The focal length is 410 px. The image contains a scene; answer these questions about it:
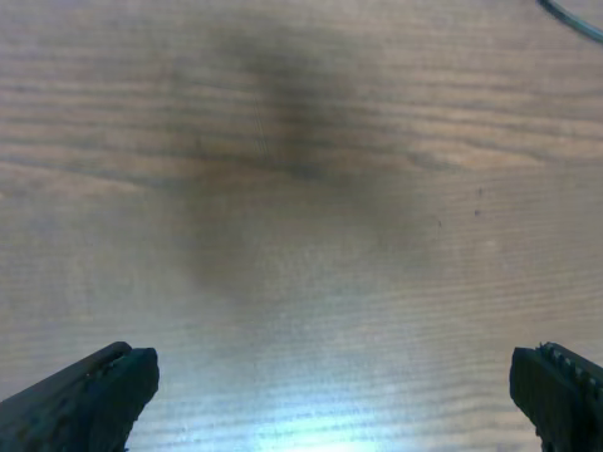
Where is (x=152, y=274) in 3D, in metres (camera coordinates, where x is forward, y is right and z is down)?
(0.241, -0.084, 0.028)

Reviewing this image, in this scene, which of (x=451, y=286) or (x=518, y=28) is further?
(x=518, y=28)

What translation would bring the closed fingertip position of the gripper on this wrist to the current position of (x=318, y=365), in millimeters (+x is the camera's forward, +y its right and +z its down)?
(145, 3, 49)

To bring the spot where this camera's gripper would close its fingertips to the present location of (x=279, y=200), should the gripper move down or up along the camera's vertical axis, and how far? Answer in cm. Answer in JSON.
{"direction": "up", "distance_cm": 5.0}

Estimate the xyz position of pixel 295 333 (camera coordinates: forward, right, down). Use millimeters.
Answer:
(242, -3, 63)

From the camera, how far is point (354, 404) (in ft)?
0.779

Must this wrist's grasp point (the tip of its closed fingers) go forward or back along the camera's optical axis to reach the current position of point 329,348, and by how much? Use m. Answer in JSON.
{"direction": "forward", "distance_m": 0.147}

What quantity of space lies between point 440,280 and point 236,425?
0.148 m

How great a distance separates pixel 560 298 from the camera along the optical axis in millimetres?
260

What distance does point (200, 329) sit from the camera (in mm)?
238

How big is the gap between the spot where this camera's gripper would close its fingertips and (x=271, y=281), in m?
0.153

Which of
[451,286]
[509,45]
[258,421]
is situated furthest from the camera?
[509,45]

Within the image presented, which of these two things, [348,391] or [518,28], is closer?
[348,391]

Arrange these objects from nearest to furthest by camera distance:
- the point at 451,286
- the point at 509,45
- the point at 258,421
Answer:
1. the point at 258,421
2. the point at 451,286
3. the point at 509,45

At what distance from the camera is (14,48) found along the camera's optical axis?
257mm

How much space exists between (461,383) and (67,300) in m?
0.235

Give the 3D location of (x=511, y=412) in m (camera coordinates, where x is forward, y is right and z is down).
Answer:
(0.244, 0.132, 0.118)

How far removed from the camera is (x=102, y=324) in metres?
0.234

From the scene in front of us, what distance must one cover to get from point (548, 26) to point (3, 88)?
37.5 cm

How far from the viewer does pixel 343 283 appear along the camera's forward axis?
0.819 feet

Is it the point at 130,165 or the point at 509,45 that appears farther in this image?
the point at 509,45

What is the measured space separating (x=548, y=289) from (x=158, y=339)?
24.8 centimetres

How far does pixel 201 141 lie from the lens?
257 mm

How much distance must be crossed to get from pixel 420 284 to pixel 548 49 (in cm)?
21.0

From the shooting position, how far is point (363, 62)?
278mm

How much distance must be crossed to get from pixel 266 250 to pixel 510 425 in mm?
187

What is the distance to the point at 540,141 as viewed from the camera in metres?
0.280
